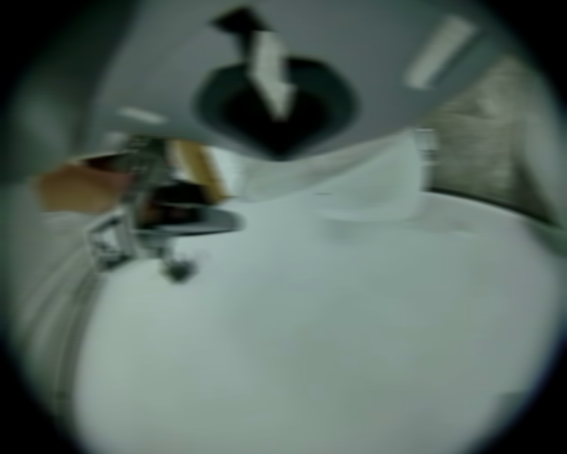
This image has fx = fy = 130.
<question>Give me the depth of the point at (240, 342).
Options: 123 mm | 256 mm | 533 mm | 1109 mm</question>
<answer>256 mm</answer>
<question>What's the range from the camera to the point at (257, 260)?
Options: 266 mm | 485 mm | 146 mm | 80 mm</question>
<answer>485 mm</answer>
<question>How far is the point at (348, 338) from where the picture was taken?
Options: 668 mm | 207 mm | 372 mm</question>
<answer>207 mm</answer>
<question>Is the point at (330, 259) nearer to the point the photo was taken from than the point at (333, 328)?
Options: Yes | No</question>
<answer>No</answer>
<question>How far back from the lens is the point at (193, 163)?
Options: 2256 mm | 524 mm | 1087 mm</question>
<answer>1087 mm</answer>
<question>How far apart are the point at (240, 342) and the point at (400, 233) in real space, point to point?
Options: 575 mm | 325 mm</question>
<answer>575 mm</answer>
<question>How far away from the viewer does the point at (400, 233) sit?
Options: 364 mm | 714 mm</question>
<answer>364 mm</answer>
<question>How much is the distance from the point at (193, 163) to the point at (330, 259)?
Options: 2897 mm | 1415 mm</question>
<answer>1415 mm</answer>
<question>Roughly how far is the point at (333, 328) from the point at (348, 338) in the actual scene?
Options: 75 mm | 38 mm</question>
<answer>38 mm</answer>
